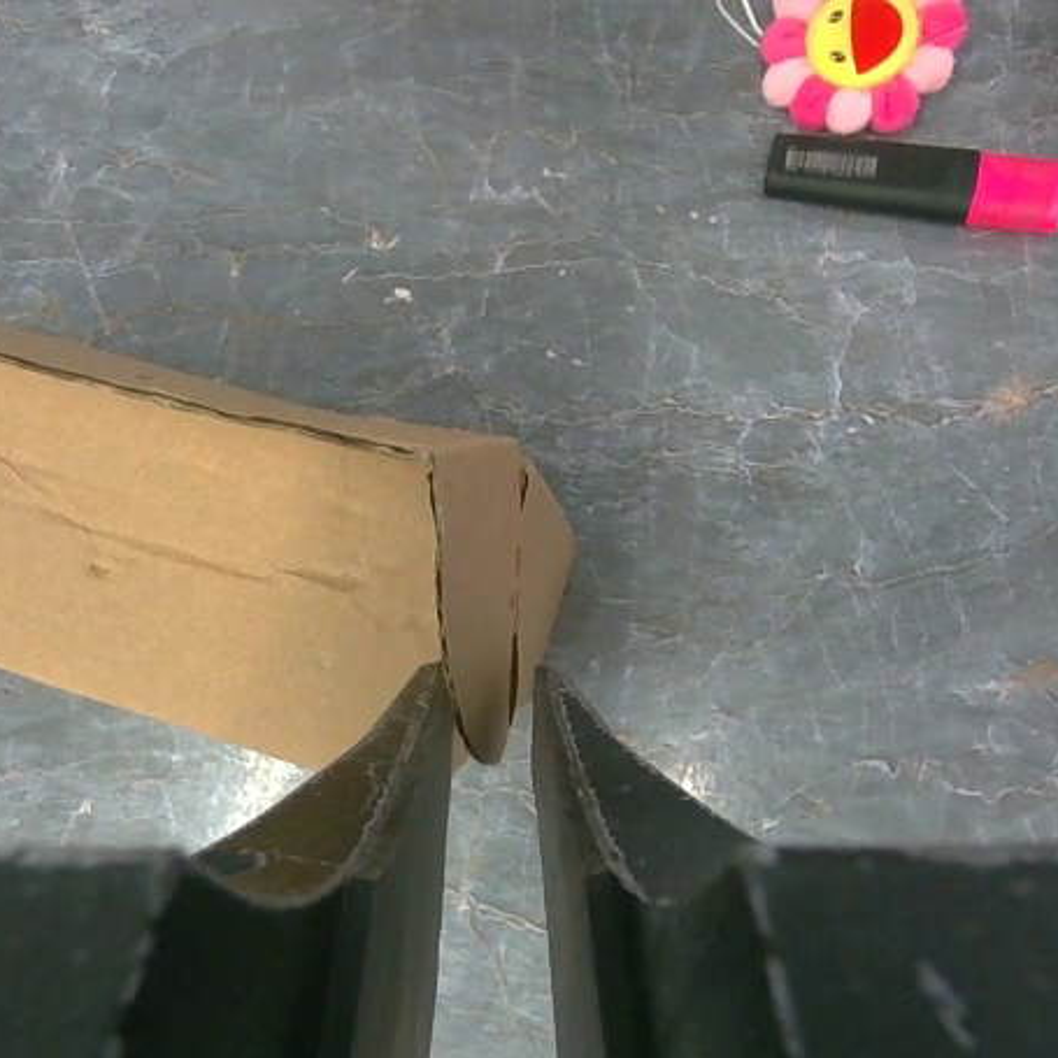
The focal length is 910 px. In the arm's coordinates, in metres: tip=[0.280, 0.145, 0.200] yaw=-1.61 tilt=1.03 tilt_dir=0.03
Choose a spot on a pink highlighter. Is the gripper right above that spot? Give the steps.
Pink highlighter: pixel (968, 187)
Going straight down, the gripper lands at: (497, 688)
Offset right in the picture ≈ 0.153 m
Offset up in the picture ≈ 0.178 m
Picture right, in the arm's axes = (cos(yaw), sin(yaw)) = (cos(-1.61), sin(-1.61)) = (-0.039, -0.999)
Picture up, in the arm's axes = (-sin(yaw), cos(yaw)) = (0.999, -0.039)
Move = offset right × picture right + offset up × picture up = 0.153 × (-0.039, -0.999) + 0.178 × (0.999, -0.039) = (0.172, -0.160) m
New position = tip + move = (0.280, 0.145) + (0.172, -0.160) = (0.452, -0.015) m
Length of the move = √(0.172² + (-0.160)²) = 0.235 m
Lined up (within 0.02 m)? 0.235 ≥ 0.02, so no
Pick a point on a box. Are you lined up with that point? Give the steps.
Box: pixel (219, 559)
Going straight down, the gripper lands at: (497, 688)
Offset right in the picture ≈ -0.048 m
Offset up in the picture ≈ 0.022 m
Picture right, in the arm's axes = (cos(yaw), sin(yaw)) = (cos(-1.61), sin(-1.61)) = (-0.039, -0.999)
Picture up, in the arm's axes = (-sin(yaw), cos(yaw)) = (0.999, -0.039)
Move = offset right × picture right + offset up × picture up = -0.048 × (-0.039, -0.999) + 0.022 × (0.999, -0.039) = (0.024, 0.047) m
New position = tip + move = (0.280, 0.145) + (0.024, 0.047) = (0.304, 0.192) m
Length of the move = √(0.024² + 0.047²) = 0.053 m
Lined up (within 0.02 m)? 0.053 ≥ 0.02, so no
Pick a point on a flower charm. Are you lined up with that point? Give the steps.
Flower charm: pixel (856, 63)
Going straight down, the gripper lands at: (497, 688)
Offset right in the picture ≈ 0.117 m
Offset up in the picture ≈ 0.229 m
Picture right, in the arm's axes = (cos(yaw), sin(yaw)) = (cos(-1.61), sin(-1.61)) = (-0.039, -0.999)
Picture up, in the arm's axes = (-sin(yaw), cos(yaw)) = (0.999, -0.039)
Move = offset right × picture right + offset up × picture up = 0.117 × (-0.039, -0.999) + 0.229 × (0.999, -0.039) = (0.224, -0.126) m
New position = tip + move = (0.280, 0.145) + (0.224, -0.126) = (0.504, 0.019) m
Length of the move = √(0.224² + (-0.126)²) = 0.257 m
Lined up (within 0.02 m)? 0.257 ≥ 0.02, so no
